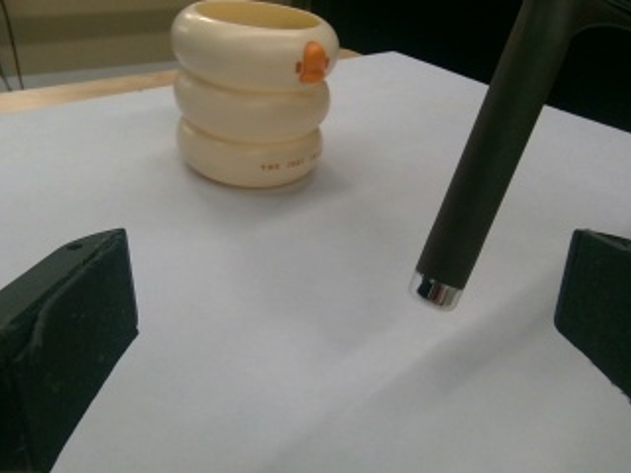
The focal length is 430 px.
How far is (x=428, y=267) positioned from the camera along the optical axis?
153 millimetres

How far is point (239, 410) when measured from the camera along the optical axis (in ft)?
0.530

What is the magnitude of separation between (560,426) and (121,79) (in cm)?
49.5

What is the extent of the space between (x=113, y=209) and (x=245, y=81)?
0.354 ft

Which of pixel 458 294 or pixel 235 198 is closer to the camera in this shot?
pixel 458 294

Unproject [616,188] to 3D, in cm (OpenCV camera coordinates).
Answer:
(25.0, -4.0, 36.3)

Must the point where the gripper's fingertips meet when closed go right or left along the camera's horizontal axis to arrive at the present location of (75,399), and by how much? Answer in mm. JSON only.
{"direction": "left", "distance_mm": 45}

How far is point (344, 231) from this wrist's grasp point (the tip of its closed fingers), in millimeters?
151

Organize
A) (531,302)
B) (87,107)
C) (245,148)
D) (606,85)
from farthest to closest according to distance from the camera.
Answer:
(606,85) > (87,107) > (245,148) > (531,302)

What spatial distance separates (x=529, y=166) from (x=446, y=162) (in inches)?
3.08

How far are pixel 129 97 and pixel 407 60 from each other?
15.15 inches

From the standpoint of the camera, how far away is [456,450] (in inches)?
6.38

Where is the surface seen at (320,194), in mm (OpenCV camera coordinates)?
(3, -29, 293)

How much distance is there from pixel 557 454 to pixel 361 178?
0.681ft

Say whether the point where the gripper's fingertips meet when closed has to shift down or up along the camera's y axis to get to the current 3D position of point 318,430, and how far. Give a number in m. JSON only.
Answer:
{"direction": "down", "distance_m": 0.071}

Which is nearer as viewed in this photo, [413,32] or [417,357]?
[417,357]

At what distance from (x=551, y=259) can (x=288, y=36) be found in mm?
206

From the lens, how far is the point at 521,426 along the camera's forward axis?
0.174 metres

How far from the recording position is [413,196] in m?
0.309

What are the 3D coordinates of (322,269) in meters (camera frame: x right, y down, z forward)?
(0.004, 0.018, 0.232)

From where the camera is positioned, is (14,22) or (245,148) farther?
(14,22)

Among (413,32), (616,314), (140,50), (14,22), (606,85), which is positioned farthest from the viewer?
(140,50)

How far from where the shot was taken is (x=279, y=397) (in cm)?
16.9

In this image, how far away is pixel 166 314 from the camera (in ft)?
0.633

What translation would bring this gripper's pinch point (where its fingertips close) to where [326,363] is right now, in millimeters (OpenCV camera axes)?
(-1, 53, 73)

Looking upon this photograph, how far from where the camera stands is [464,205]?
0.484 ft

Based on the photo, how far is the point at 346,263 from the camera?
239mm
